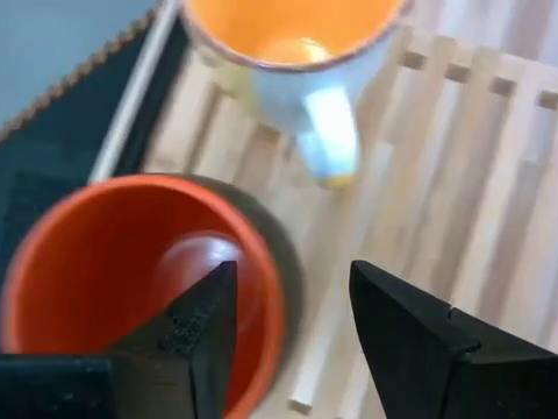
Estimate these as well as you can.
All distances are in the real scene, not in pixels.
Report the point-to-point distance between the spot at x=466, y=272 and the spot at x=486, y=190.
4.9 cm.
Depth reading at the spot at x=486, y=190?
21.9 cm.
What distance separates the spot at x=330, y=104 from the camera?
12.4 cm.
